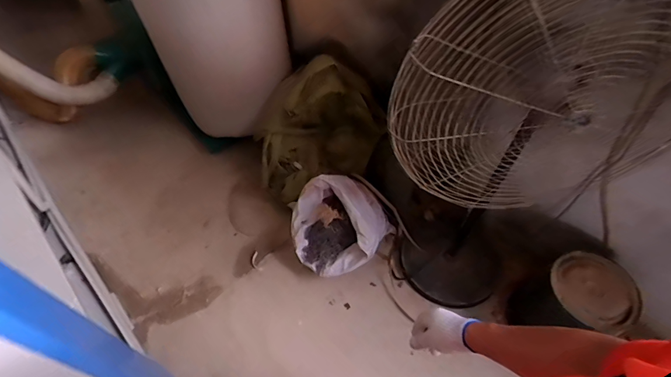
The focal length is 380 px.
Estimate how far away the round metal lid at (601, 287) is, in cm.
123.3
